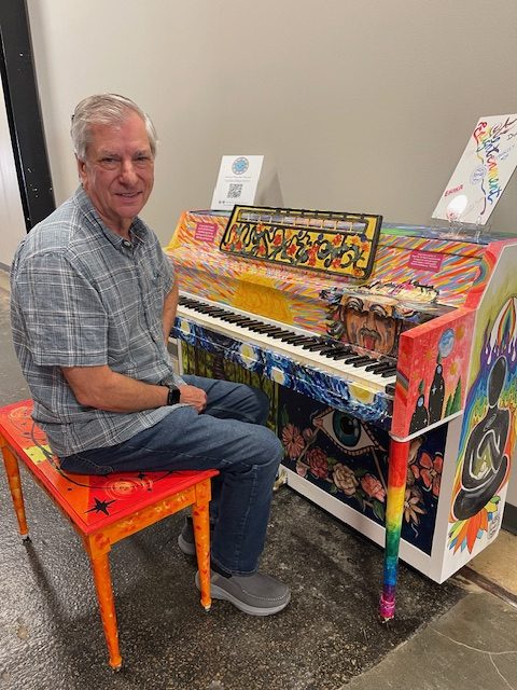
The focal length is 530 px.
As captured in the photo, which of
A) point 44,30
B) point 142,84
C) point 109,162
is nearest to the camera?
point 109,162

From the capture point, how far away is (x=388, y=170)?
2010mm

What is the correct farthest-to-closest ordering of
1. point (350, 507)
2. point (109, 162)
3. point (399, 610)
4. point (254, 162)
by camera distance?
1. point (254, 162)
2. point (350, 507)
3. point (399, 610)
4. point (109, 162)

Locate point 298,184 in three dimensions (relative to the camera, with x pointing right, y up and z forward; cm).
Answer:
(18, 71, 236)

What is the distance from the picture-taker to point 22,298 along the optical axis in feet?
3.90

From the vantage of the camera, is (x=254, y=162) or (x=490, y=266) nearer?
(x=490, y=266)

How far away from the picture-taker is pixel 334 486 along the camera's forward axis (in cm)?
200

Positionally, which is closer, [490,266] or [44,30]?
[490,266]

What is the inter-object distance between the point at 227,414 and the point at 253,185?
1076 millimetres

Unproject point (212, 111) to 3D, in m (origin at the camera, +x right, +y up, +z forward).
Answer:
(-0.23, 1.19, 2.72)

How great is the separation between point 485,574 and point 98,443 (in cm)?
132

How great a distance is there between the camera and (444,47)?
174 centimetres

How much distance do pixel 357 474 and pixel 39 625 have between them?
1110 mm

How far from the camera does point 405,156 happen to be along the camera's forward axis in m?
1.94

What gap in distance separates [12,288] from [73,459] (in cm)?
47

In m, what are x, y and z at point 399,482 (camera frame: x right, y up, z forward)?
(0.36, -0.35, 1.35)

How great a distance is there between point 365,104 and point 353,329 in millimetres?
996

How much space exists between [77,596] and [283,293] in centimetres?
116

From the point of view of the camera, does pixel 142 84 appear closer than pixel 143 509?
No

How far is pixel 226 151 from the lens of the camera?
2.71 m

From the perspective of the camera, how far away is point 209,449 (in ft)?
4.58

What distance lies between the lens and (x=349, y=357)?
1.47 meters

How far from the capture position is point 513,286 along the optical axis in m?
1.47
